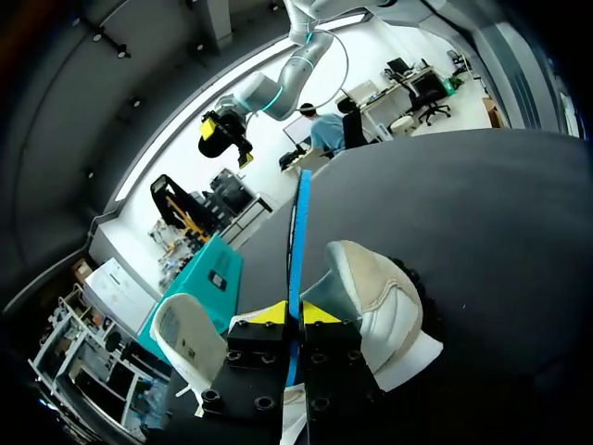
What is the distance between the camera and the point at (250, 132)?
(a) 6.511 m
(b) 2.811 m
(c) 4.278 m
(b) 2.811 m
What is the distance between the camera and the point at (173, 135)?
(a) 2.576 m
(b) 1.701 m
(a) 2.576 m
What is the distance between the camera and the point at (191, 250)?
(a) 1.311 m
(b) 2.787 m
(b) 2.787 m
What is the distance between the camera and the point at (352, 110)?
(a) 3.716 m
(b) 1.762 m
(b) 1.762 m
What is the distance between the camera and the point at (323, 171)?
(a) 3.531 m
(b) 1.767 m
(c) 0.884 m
(c) 0.884 m
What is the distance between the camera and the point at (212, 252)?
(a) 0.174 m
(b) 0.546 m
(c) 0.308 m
(b) 0.546 m
